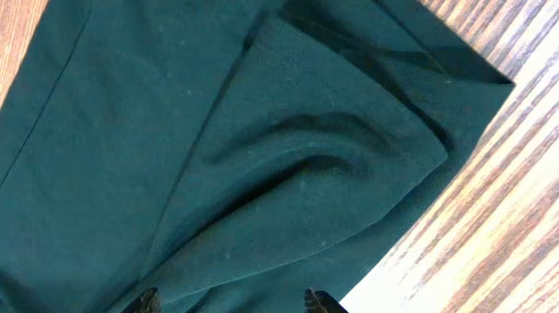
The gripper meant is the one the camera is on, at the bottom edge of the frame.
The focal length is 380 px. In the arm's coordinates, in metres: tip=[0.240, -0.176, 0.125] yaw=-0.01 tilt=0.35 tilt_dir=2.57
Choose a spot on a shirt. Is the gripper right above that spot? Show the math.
Shirt: at (162, 133)
Where the gripper would land: (313, 173)
Gap right in the picture ~ -0.098 m
Gap up in the picture ~ 0.017 m
Picture right, in the arm's axes = (cos(yaw), sin(yaw)) = (cos(-0.01), sin(-0.01)) = (1.000, -0.010)
Picture up, in the arm's axes = (-sin(yaw), cos(yaw)) = (0.010, 1.000)
Move = gap right * picture right + gap up * picture up = -0.098 * (1.000, -0.010) + 0.017 * (0.010, 1.000) = (-0.098, 0.018) m
Target = tip + move = (0.240, -0.176) + (-0.098, 0.018) = (0.142, -0.158) m
Distance to move = sqrt((-0.098)**2 + 0.018**2) = 0.100 m
Lined up (within 0.02 m)? 0.100 >= 0.02, so no
